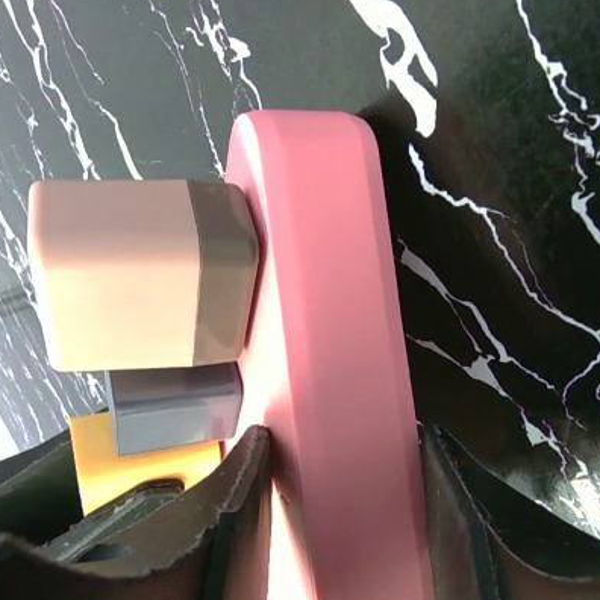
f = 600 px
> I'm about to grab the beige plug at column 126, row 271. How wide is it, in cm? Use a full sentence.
The physical width of the beige plug at column 126, row 271 comes out to 4.4 cm.
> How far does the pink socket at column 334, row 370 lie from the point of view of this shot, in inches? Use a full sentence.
The pink socket at column 334, row 370 has a depth from the camera of 5.0 in.
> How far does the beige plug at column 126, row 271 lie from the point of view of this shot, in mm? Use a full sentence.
The beige plug at column 126, row 271 lies at roughly 118 mm from the camera.
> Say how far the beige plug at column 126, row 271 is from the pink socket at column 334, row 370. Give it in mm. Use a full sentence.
Taking depth into account, the beige plug at column 126, row 271 and the pink socket at column 334, row 370 are 46 mm apart.
